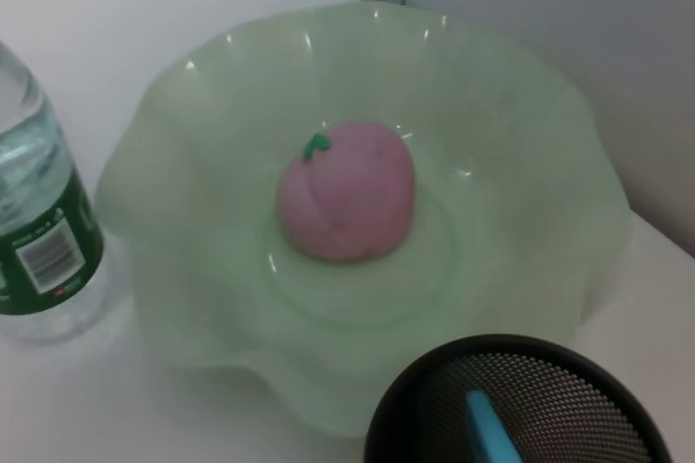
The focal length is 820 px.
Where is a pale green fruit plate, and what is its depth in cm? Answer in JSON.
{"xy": [523, 215], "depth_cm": 39.0}
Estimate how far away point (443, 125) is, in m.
0.416
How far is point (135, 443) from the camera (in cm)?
33.3
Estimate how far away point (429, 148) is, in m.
0.420
